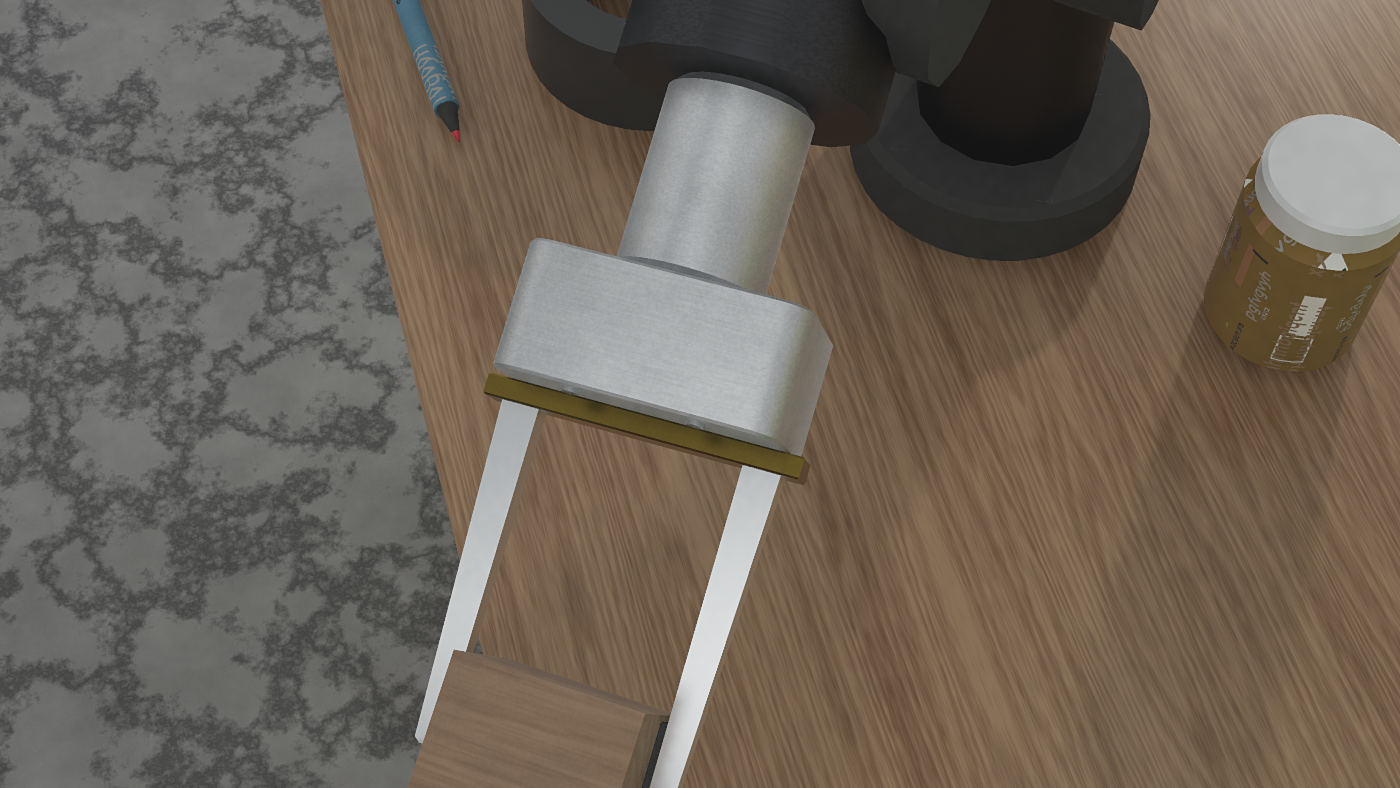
Q1. What's the camera's distance to the jar near <1307, 243>?
Options: 14.0 inches | 30.2 inches
A1. 30.2 inches

Q2. Please tell me the depth of the surface at <309, 775> as seen from the camera.
Options: 25.8 inches | 263.0 inches | 121.4 inches | 56.0 inches
A2. 56.0 inches

Q3. How far is the surface at <550, 385> from where the picture was taken?
Options: 20.9 inches | 41.9 inches
A3. 20.9 inches

Q4. Tell me how far into the scene the surface at <928, 177> sits, measured from the camera.
Options: 33.2 inches | 50.4 inches | 21.9 inches | 14.5 inches
A4. 33.2 inches

Q5. Find the depth of the surface at <1133, 146>.
Options: 69.1 inches | 33.6 inches
A5. 33.6 inches

